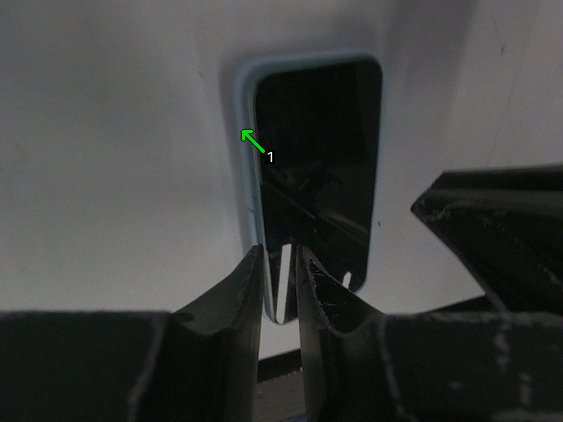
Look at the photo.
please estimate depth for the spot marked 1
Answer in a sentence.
Relative to the camera, the spot marked 1 sits at a depth of 16.3 centimetres.

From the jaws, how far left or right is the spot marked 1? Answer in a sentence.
Laterally, the spot marked 1 lies away from the gripper tips by 1.7 centimetres to the left.

